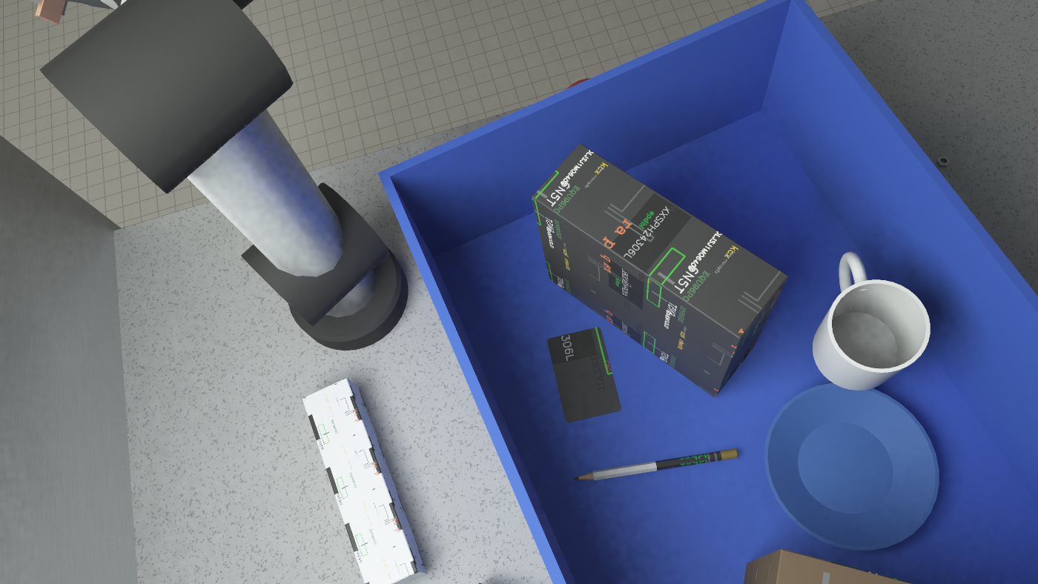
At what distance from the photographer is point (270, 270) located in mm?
674

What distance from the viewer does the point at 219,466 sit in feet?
2.54

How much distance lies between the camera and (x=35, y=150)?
1.94 metres

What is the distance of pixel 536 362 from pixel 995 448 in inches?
16.23

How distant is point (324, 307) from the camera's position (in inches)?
27.76

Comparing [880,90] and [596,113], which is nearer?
[596,113]

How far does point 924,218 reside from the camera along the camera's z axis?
64.5 centimetres

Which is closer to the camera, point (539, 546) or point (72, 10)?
point (539, 546)

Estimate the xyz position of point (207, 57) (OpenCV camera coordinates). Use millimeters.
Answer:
(-165, -125, 421)

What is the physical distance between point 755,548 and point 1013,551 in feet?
0.69

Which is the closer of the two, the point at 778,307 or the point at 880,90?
the point at 778,307

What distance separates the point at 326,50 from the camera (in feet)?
6.38

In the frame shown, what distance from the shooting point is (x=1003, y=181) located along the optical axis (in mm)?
785

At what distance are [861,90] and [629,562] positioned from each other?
17.55 inches

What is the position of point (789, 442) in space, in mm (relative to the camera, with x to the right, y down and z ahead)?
(241, 134, 703)

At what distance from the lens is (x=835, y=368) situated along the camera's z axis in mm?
657

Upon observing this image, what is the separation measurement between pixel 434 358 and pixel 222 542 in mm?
261
